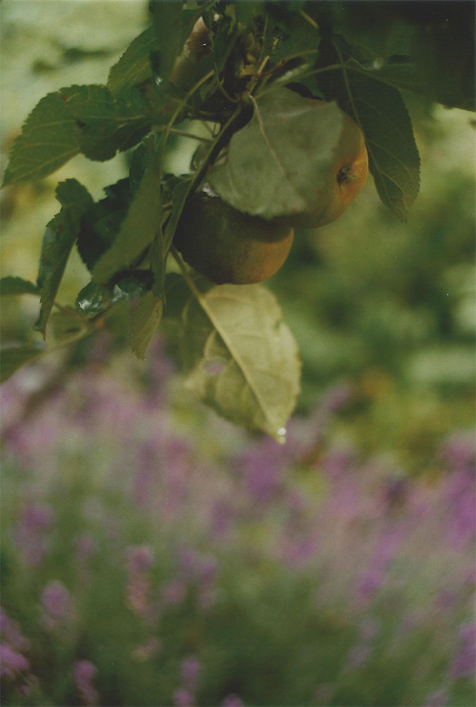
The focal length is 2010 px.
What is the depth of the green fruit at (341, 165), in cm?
91.8
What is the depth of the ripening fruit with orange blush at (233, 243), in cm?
94.8
